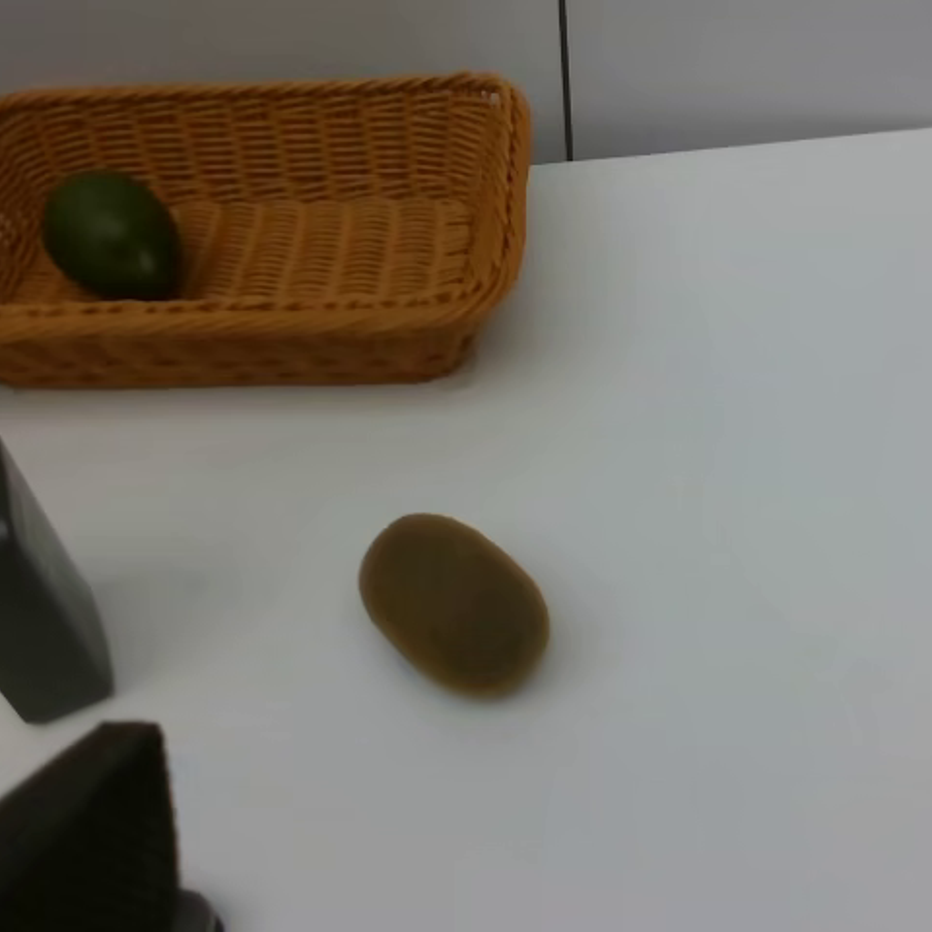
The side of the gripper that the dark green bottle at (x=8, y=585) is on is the left.
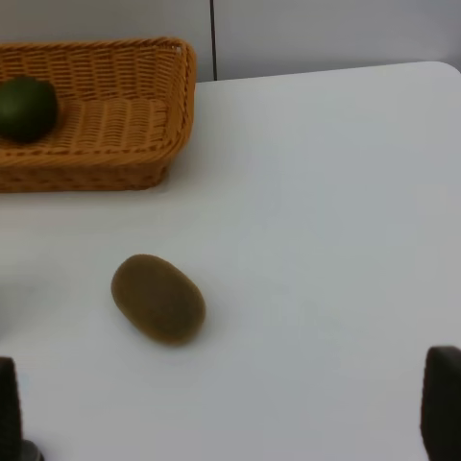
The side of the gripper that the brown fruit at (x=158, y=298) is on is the left.
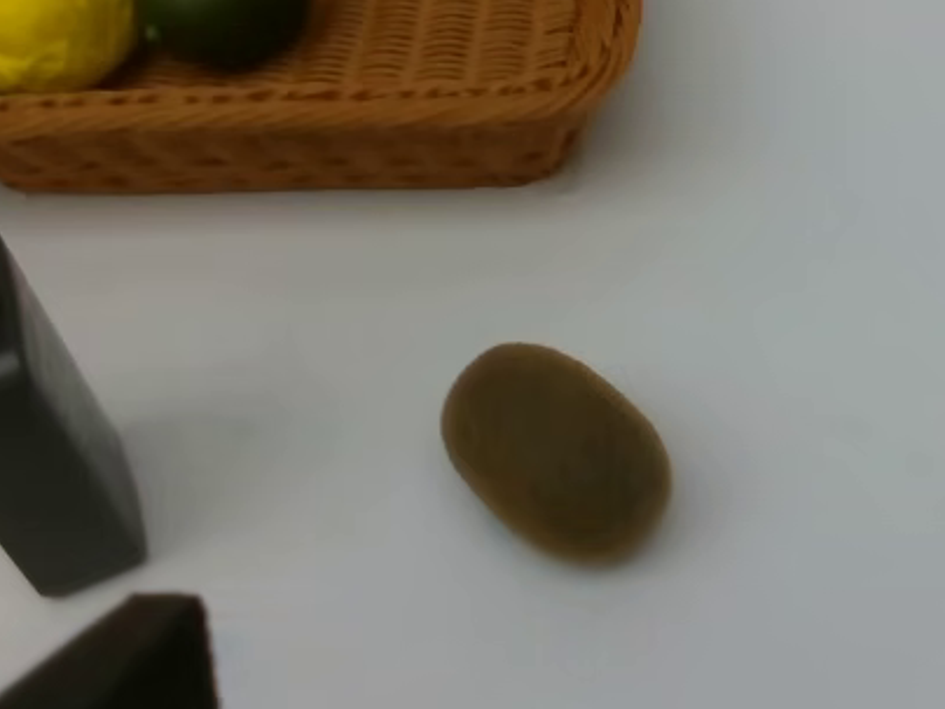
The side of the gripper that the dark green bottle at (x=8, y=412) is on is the left.
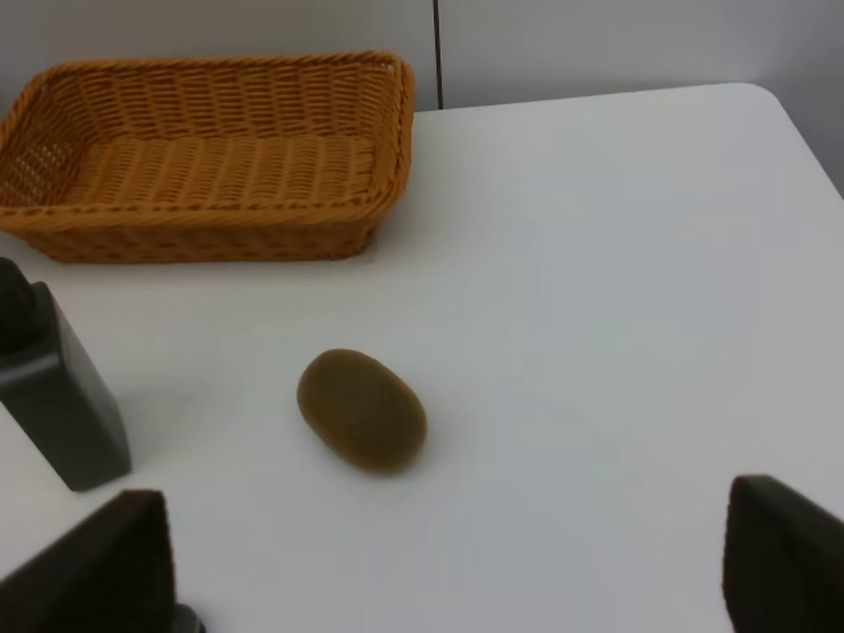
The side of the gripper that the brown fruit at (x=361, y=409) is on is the left.
